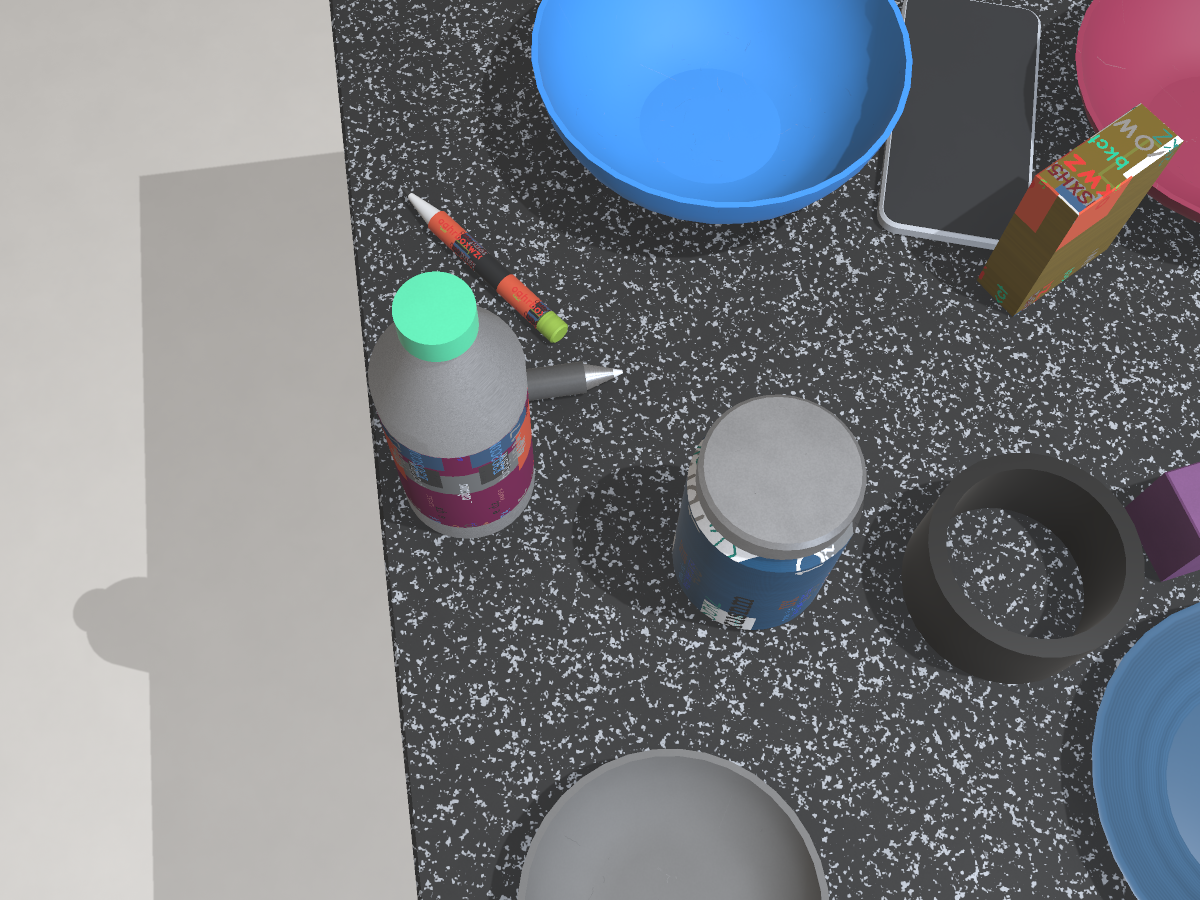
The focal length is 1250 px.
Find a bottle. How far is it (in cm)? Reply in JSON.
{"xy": [454, 408], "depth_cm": 46.9}
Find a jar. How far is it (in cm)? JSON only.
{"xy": [767, 510], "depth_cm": 47.1}
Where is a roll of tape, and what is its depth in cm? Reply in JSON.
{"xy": [1064, 514], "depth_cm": 56.8}
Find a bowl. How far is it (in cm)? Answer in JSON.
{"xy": [722, 97], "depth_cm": 67.8}
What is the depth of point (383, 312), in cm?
62.6
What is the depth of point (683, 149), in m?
0.664
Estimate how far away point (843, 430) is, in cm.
48.4
